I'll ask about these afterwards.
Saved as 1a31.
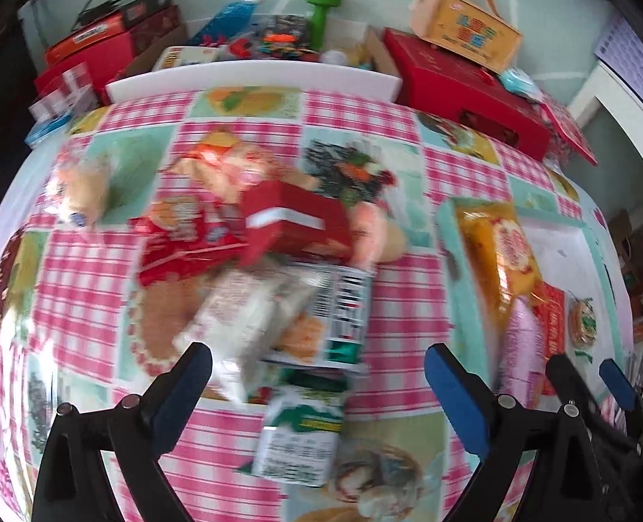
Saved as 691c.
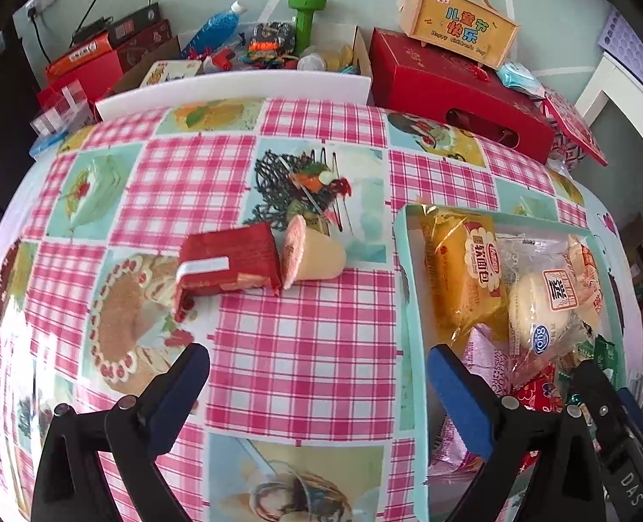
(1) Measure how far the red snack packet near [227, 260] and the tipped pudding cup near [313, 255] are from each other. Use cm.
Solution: 5.6 cm
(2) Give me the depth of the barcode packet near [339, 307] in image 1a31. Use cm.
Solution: 15.7 cm
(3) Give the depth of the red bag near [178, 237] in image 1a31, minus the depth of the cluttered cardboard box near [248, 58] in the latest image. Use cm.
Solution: -21.1 cm
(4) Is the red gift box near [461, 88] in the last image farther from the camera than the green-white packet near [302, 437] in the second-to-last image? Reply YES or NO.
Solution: YES
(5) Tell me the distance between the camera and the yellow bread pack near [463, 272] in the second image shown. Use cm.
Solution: 15.3 cm
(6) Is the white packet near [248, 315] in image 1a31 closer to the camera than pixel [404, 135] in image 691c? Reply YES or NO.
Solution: YES
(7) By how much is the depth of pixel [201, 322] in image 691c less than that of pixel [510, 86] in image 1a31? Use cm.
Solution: 18.8 cm
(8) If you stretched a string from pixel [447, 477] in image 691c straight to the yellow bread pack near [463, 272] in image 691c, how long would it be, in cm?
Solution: 12.9 cm
